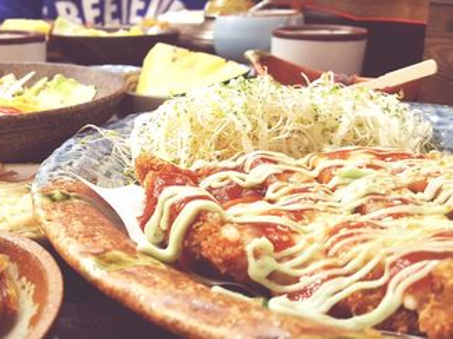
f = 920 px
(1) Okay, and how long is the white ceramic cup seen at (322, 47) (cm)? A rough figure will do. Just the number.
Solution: 8
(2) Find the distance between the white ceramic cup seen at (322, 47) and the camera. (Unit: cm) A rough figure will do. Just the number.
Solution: 75
